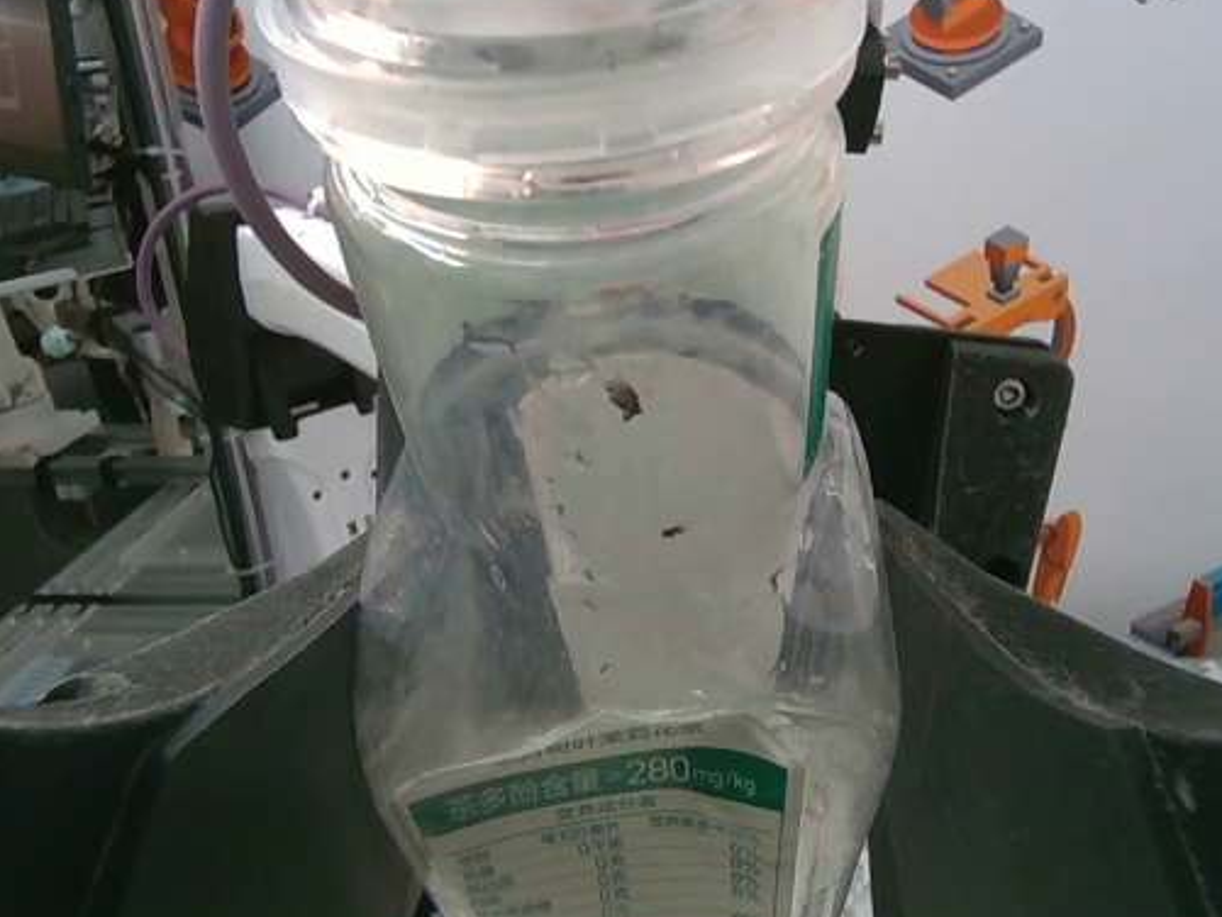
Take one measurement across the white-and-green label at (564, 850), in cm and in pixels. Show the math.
Physical size ≈ 4.0 cm
Edge pixels: (430, 852), (794, 848)
Size in pixels = √((794 − 430)² + (852 − 848)²) = 364 px
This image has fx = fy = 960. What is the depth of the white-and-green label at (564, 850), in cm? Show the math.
Distance = focal length × physical size / size in pixels = 960 × 4.0 / 364 = 10.5 cm
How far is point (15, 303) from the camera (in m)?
1.297
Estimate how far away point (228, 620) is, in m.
0.093
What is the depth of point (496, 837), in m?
0.102
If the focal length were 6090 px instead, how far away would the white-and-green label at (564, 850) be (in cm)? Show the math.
Distance = focal length × physical size / size in pixels = 6090 × 4.0 / 364 = 66.9 cm
